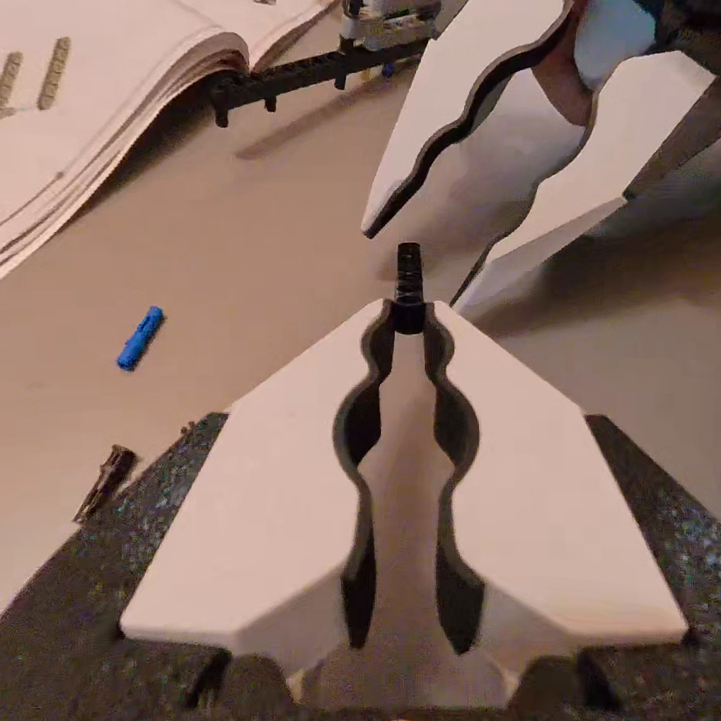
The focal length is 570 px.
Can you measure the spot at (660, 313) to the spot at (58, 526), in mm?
~230 millimetres.
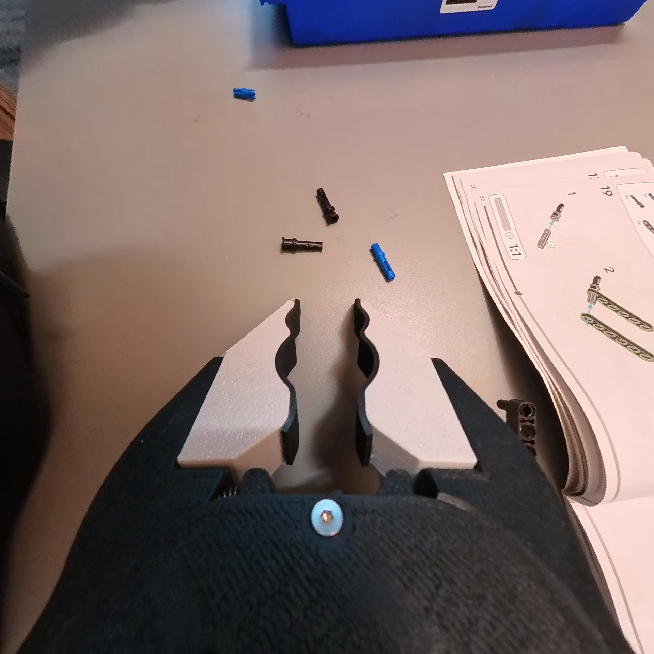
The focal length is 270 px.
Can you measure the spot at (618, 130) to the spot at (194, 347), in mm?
~312 millimetres.
